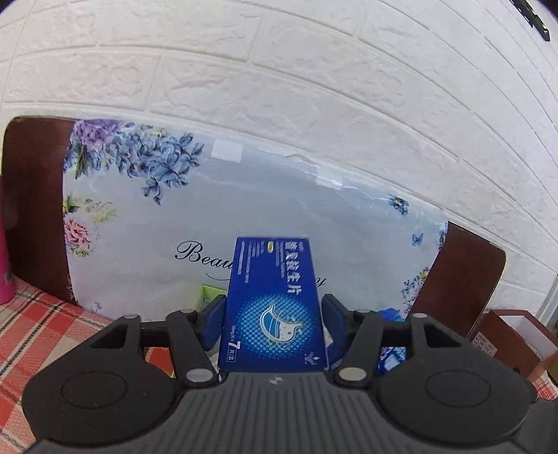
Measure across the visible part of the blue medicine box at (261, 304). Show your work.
Physical span: about 4.8 cm
Endpoints: (226, 304), (318, 304)
Span in pixels = 318 - 226 = 92 px
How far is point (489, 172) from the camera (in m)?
0.30
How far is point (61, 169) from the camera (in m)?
0.22
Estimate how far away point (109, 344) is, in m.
0.07
